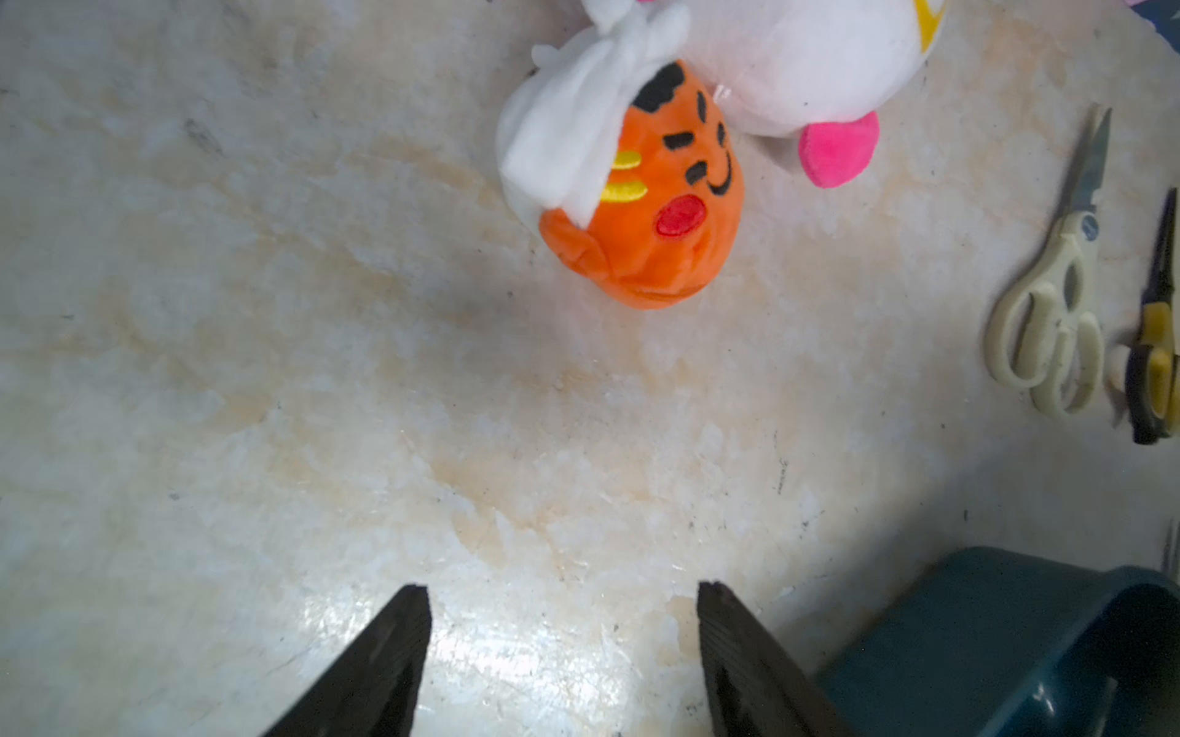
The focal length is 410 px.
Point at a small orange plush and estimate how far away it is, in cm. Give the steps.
Location: (644, 210)
Opposite edges: (597, 284), (726, 124)
Span in the image = √((726 - 597)² + (284 - 124)²) = 206 px
Real span ≈ 6.9 cm
Distance from the camera = focal length × real span / span in the image = 410 × 6.9 / 206 = 13.7 cm
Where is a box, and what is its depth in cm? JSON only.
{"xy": [1022, 637], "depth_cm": 16.5}
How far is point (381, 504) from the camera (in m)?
0.160
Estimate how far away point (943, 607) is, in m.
0.198
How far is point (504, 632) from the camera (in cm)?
17.1
